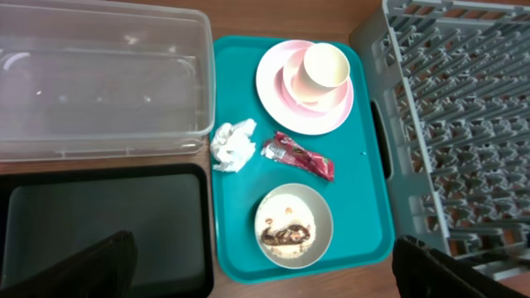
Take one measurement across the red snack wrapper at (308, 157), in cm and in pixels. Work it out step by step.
Actual size ≈ 12.7 cm
Edges: (265, 141), (333, 167)
Apparent size = sqrt((333 - 265)^2 + (167 - 141)^2) = 73 px
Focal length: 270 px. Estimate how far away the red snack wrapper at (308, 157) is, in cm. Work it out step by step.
Distance from the camera = focal length * actual size / apparent size = 270 * 12.7 / 73 = 47.0 cm
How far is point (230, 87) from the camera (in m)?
0.471
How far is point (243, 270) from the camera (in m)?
0.401
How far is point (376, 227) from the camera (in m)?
0.471
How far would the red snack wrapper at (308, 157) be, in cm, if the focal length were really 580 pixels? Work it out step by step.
Distance from the camera = focal length * actual size / apparent size = 580 * 12.7 / 73 = 100.9 cm
